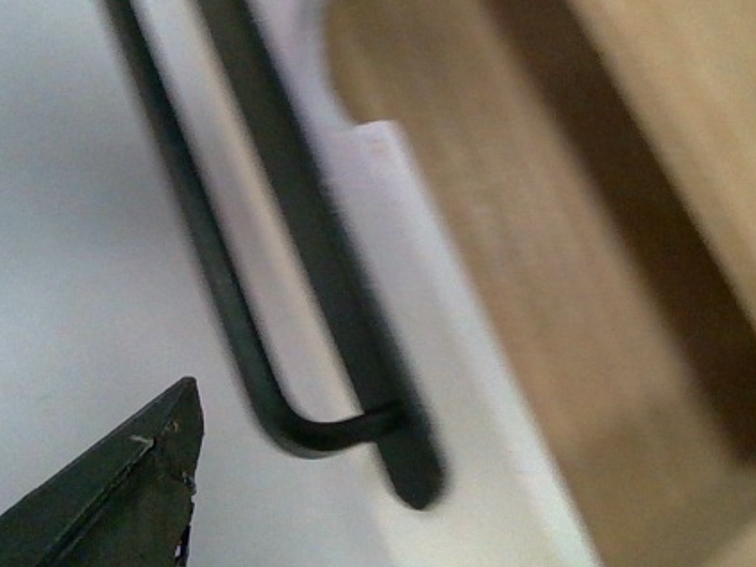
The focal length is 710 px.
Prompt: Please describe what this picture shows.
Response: The picture shows a blurry close-up of a black handle on a pale panel beside a light brown wooden structure, with a dark gripper tip at the lower left.

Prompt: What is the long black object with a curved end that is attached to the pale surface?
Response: A black handle

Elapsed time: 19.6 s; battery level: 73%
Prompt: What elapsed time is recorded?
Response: The recorded elapsed time is 19.6 s.

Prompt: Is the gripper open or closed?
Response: It cannot be determined, as only one dark fingertip of the gripper is visible.

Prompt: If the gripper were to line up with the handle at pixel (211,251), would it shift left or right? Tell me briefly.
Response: I'd say left.

